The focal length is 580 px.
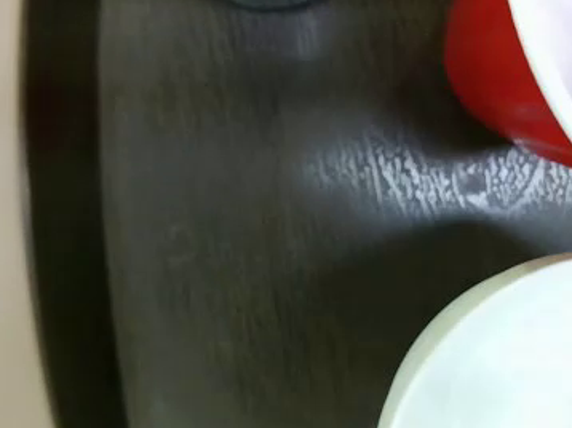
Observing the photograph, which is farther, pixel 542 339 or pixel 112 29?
pixel 112 29

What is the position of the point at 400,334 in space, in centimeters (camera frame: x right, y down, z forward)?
(3.9, 4.2, 19.4)

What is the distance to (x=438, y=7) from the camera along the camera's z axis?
7.11 inches

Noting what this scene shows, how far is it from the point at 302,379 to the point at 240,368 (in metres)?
0.022

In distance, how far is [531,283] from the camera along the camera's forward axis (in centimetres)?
12.5

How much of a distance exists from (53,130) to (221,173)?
2.23 inches

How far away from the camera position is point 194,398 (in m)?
0.198

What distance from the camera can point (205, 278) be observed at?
193mm

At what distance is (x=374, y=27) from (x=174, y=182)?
0.271 feet

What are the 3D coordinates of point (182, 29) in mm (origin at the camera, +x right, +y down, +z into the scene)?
(-35, -61, 183)

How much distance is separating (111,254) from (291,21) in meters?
0.098

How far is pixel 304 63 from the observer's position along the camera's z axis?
18.4 centimetres

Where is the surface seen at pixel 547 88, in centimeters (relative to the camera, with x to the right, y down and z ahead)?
(3.7, -1.9, 7.7)

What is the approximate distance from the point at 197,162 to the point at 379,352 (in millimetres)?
89

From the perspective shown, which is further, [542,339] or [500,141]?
[500,141]

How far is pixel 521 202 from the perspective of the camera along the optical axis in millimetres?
188

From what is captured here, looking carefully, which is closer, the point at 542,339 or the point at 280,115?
the point at 542,339

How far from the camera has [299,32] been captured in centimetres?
18.2

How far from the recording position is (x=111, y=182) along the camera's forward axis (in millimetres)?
190

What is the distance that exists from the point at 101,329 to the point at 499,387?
0.132 metres

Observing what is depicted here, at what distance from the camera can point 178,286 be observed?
0.193 metres
